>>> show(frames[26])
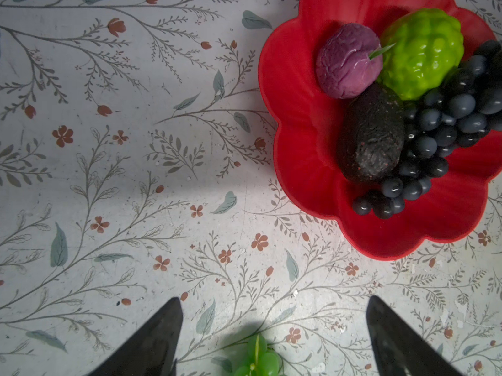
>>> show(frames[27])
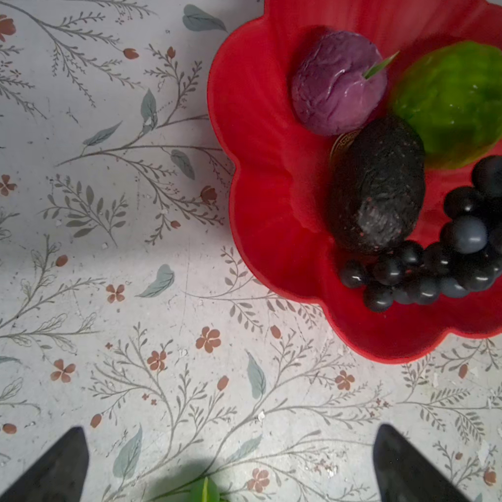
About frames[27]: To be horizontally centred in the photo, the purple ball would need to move left.
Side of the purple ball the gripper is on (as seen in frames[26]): left
